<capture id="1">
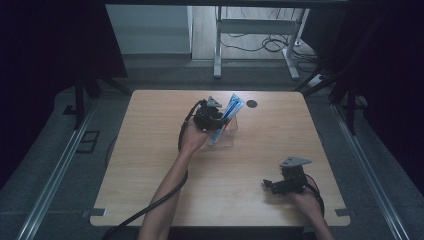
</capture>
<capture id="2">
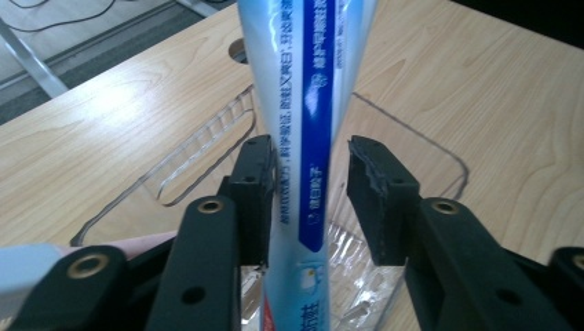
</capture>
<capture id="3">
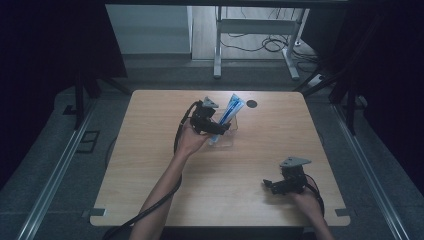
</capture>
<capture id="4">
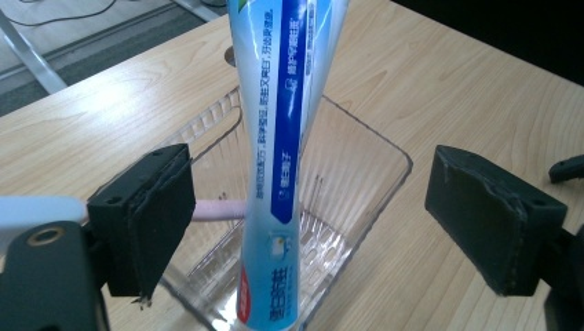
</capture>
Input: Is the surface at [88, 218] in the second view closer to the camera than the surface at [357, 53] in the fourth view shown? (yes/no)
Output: yes
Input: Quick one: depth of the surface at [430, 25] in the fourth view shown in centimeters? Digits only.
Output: 41.5
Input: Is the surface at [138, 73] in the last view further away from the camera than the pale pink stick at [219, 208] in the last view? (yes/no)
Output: yes
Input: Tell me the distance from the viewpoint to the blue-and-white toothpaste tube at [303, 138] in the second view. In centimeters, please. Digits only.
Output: 9.1
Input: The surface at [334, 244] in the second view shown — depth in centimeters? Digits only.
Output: 20.4
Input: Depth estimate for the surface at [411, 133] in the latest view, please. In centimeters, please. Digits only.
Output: 29.5
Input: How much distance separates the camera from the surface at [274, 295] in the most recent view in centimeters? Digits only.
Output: 14.6
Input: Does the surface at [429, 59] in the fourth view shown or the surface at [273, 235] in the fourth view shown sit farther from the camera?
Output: surface at [429, 59] in the fourth view shown
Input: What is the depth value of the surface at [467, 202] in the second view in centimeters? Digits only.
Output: 22.5
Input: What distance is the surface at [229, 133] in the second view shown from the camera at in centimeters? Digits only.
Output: 25.9
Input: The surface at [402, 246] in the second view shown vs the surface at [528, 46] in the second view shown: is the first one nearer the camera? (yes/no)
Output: yes
